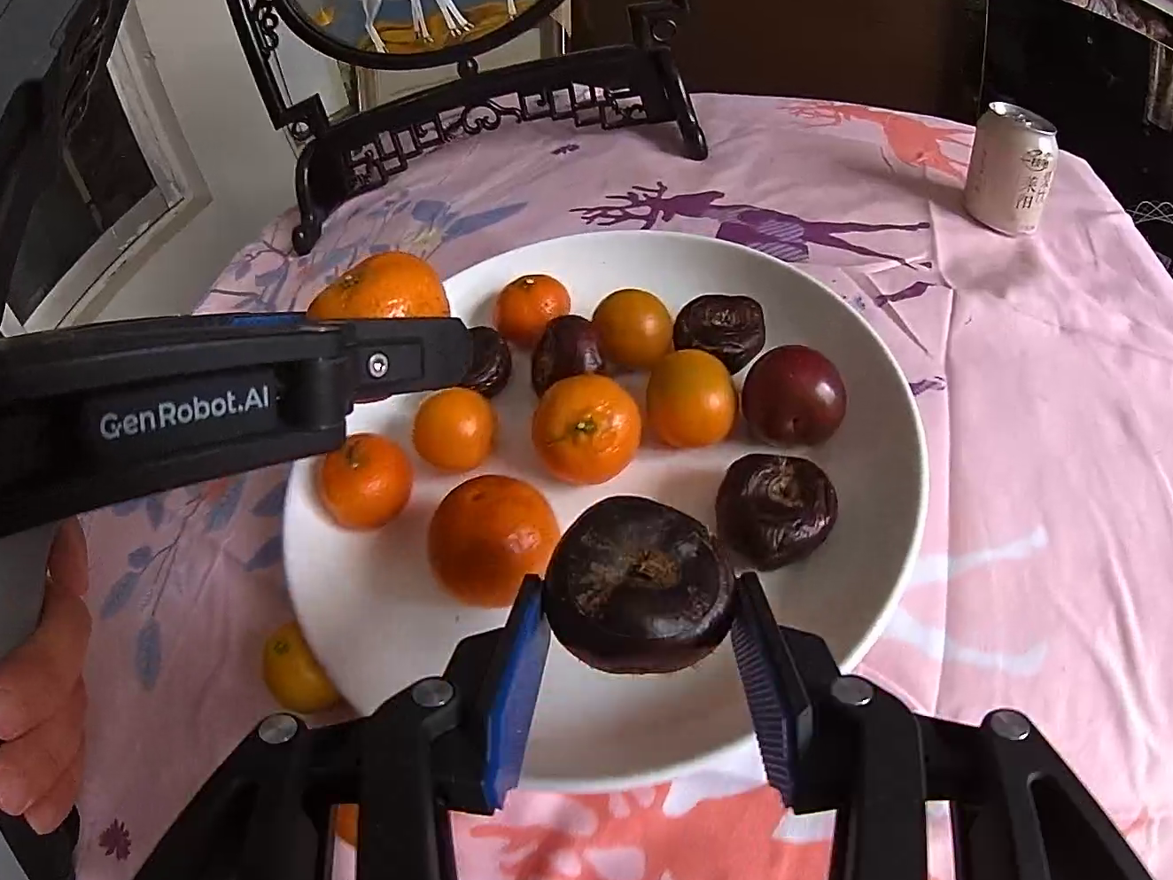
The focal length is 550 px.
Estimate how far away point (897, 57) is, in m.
0.742
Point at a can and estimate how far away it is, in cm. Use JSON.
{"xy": [1012, 170], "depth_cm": 27.2}
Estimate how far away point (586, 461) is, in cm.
19.1
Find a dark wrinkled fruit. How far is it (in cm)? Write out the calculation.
Location: (640, 582)
Edge pixels: (546, 581), (733, 589)
Apparent size = √((733 − 546)² + (589 − 581)²) = 187 px
Actual size ≈ 4.0 cm
Depth = focal length × actual size ÷ apparent size = 550 × 4.0 ÷ 187 = 11.8 cm
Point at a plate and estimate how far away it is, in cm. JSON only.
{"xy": [874, 396], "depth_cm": 19.8}
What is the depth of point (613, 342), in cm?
22.6
